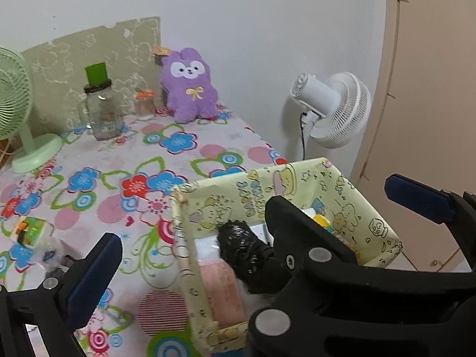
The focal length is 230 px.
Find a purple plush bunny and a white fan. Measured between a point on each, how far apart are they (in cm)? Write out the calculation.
Purple plush bunny: pixel (193, 97), depth ~ 55.0 cm
White fan: pixel (339, 104), depth ~ 65.6 cm
Gap across the image ~ 46.9 cm
Depth gap = 65.6 - 55.0 = 10.6 cm
Total distance = sqrt(gap across the image**2 + depth gap**2) = sqrt(46.9**2 + 10.6**2) = 48.1 cm
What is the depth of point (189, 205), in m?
0.24
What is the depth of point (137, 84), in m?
0.61
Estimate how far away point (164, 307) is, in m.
0.22
